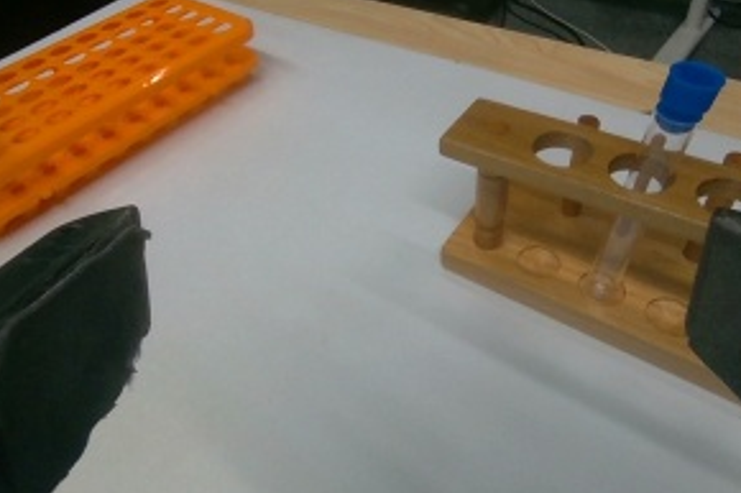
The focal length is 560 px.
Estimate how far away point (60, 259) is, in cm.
6.9
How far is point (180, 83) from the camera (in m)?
0.419
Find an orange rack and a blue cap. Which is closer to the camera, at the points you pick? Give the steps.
Orange rack: pixel (39, 126), depth ≈ 35.1 cm
Blue cap: pixel (696, 80), depth ≈ 17.6 cm
Depths: 17.6 < 35.1
Closer: blue cap
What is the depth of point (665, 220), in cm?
18.9
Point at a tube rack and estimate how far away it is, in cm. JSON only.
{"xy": [525, 243], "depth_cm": 27.4}
